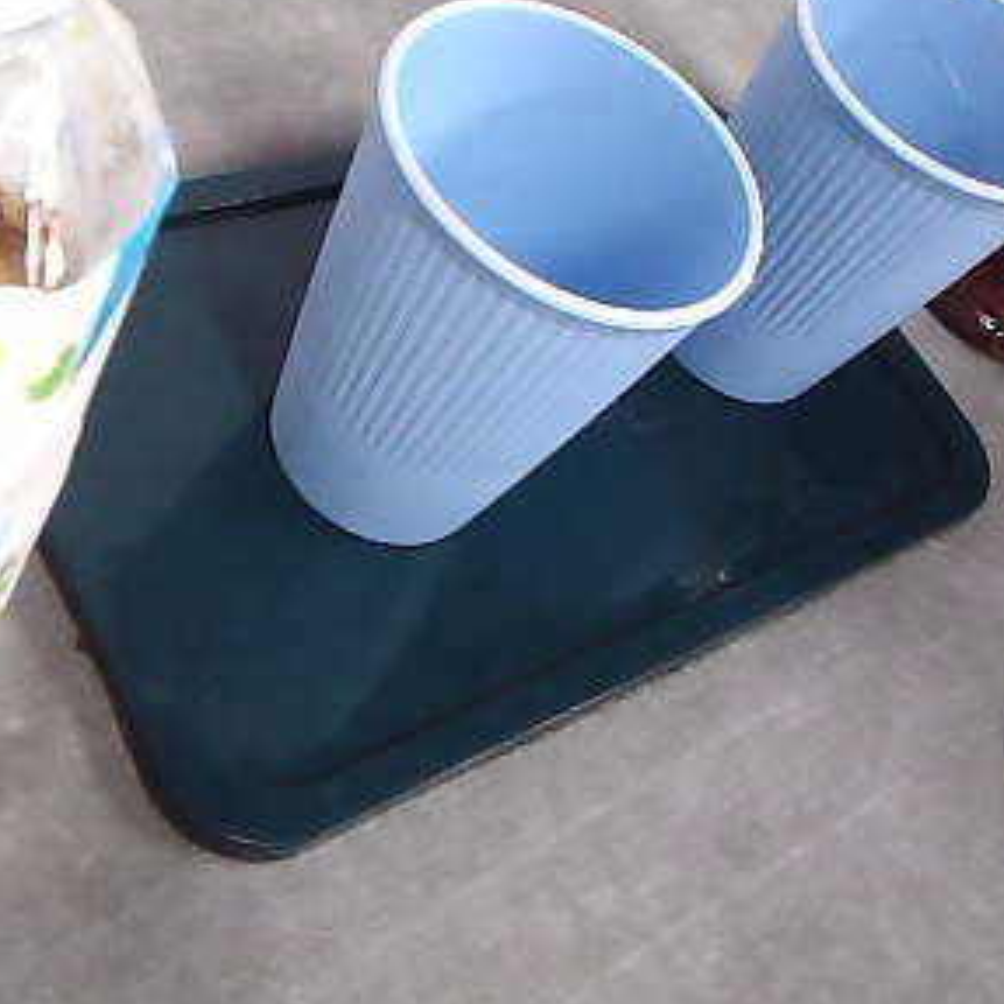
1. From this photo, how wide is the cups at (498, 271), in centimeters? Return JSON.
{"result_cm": 7.3}
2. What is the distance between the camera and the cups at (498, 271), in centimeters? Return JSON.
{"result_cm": 28.3}
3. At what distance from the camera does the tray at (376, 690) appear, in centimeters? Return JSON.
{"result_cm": 34.6}
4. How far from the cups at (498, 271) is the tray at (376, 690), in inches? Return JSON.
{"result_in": 4.4}
